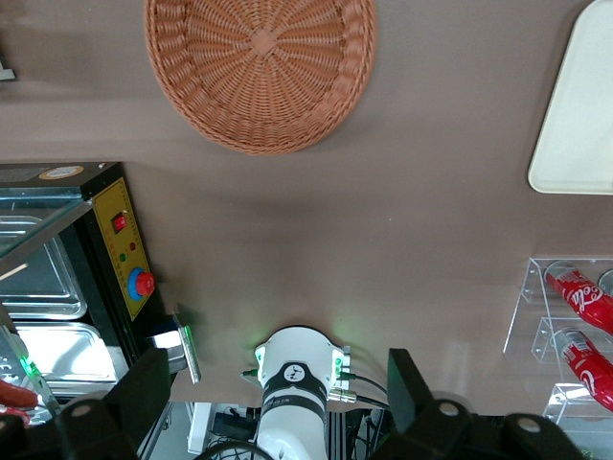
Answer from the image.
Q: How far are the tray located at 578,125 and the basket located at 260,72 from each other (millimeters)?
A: 475 mm
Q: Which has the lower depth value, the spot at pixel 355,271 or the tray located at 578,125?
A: The tray located at 578,125
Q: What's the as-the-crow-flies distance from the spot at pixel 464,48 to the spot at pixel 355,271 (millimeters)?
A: 396 mm
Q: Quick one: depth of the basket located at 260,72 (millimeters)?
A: 529 mm
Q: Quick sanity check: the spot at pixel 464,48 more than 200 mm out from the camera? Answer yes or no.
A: Yes
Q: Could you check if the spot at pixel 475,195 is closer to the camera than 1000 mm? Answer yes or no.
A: Yes
